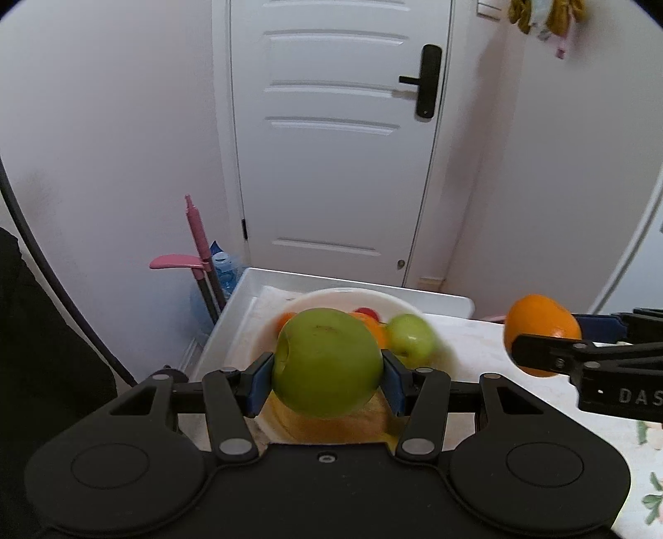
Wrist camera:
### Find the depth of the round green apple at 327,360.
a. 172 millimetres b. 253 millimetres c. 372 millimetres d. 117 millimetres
d. 117 millimetres

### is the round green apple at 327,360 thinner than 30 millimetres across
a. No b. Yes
a. No

